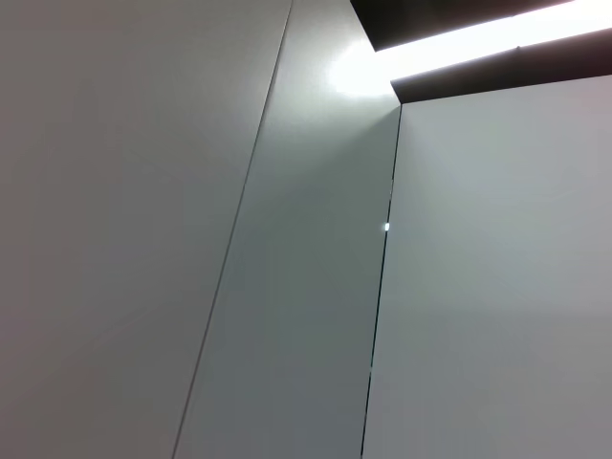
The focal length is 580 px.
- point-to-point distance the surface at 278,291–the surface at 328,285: 0.145 meters
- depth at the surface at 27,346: 0.393 meters
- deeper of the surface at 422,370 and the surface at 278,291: The surface at 422,370
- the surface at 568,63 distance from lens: 2.988 meters
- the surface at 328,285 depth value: 0.823 meters
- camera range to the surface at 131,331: 0.477 meters
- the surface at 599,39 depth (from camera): 2.817 meters
